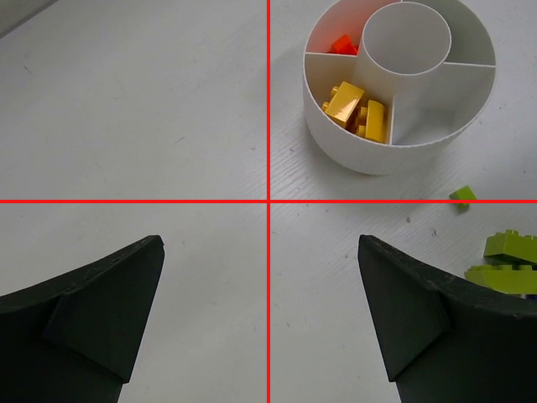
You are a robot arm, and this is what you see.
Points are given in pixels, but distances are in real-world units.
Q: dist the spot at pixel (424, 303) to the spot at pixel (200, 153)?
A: Estimated: 305 mm.
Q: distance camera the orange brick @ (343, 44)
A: The orange brick @ (343, 44) sits about 316 mm away.
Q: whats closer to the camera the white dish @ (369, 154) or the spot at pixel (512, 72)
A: The white dish @ (369, 154) is nearer.
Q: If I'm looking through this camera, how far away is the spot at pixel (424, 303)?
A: About 86 mm.
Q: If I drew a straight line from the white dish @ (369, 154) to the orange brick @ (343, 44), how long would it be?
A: About 128 mm apart.
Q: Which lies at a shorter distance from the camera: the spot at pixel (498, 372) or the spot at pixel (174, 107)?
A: The spot at pixel (498, 372) sits closer.
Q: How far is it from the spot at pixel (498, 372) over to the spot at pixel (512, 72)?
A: About 393 mm.
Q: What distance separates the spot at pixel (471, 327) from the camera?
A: It's about 66 mm away.
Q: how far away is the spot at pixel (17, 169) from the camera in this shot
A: Close to 373 mm.
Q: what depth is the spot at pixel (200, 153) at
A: That's 356 mm.
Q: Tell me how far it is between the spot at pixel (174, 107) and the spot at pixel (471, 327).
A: I'd say 367 mm.
